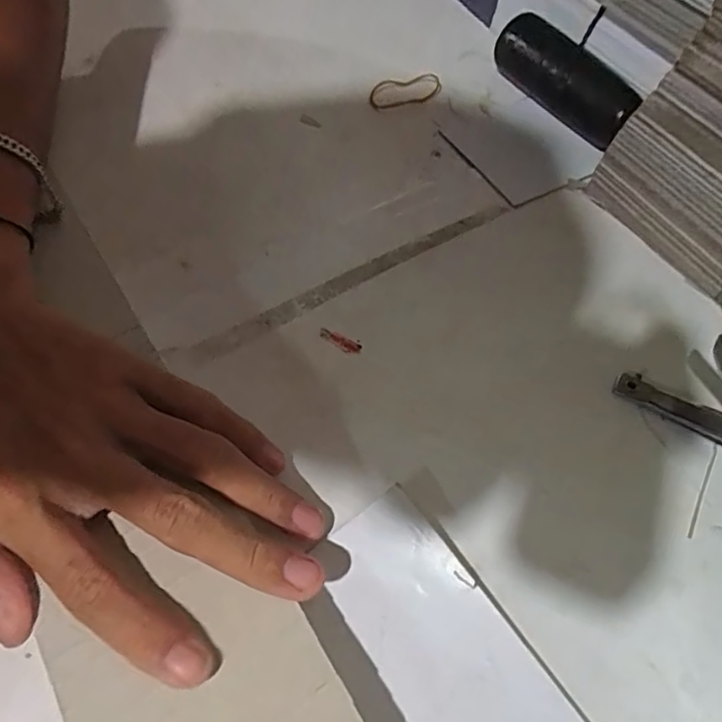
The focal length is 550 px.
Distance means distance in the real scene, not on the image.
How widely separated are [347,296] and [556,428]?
4.65 inches

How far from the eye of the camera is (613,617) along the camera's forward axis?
8.35 inches

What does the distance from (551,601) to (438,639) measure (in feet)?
0.155

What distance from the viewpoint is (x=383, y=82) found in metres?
0.351

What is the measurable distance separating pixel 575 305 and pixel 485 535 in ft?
0.419

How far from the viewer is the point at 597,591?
21.8 cm

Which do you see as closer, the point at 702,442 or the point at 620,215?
the point at 702,442

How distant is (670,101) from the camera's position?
0.263m

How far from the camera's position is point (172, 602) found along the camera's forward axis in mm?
189

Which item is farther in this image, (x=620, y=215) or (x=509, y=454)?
(x=620, y=215)

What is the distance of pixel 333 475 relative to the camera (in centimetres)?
23.4

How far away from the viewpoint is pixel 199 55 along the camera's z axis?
1.183ft

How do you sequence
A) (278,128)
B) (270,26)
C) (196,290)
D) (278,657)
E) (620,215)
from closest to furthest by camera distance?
1. (278,657)
2. (196,290)
3. (620,215)
4. (278,128)
5. (270,26)

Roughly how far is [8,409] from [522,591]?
0.650 feet

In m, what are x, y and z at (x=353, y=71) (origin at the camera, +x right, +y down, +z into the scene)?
(-0.005, -0.188, 0.358)

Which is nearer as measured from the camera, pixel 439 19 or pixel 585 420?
pixel 585 420

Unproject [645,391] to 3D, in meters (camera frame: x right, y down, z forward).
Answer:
(0.132, 0.014, 0.255)

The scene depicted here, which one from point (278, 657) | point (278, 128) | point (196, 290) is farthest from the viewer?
point (278, 128)

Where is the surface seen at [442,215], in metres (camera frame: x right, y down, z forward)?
(0.046, -0.082, 0.310)

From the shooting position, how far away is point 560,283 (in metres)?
0.286

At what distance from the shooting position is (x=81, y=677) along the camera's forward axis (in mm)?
177

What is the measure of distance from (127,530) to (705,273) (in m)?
0.292

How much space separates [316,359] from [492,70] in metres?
0.247
